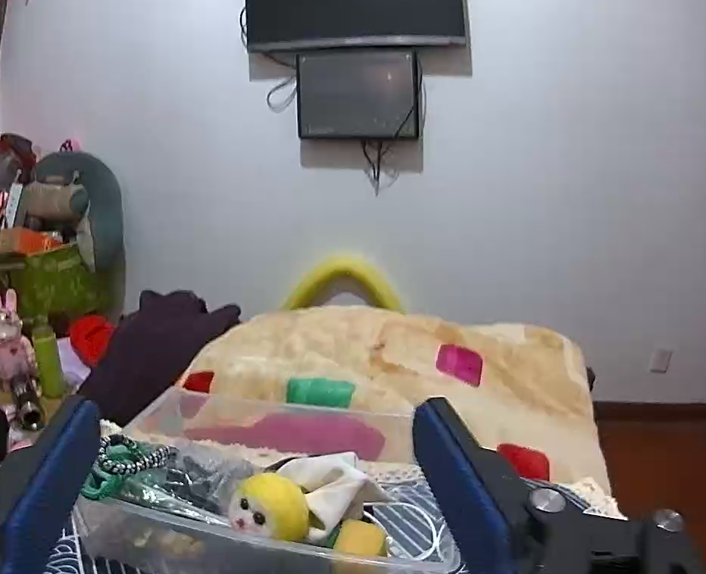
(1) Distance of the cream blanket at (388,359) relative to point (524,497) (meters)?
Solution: The distance from point (524,497) to the cream blanket at (388,359) is 0.714m.
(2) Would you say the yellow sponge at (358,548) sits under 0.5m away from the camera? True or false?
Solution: true
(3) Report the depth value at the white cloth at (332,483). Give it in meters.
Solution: The white cloth at (332,483) is at a depth of 0.266m.
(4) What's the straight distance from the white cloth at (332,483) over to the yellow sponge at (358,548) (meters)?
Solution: Going straight from the white cloth at (332,483) to the yellow sponge at (358,548) covers 0.046m.
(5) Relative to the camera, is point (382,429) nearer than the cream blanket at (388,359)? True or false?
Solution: true
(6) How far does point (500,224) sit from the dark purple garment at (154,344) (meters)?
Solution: As the crow flies, the dark purple garment at (154,344) to point (500,224) is 1.170m.
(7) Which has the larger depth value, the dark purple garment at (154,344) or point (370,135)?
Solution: As for the dark purple garment at (154,344) and point (370,135), the farther away is point (370,135).
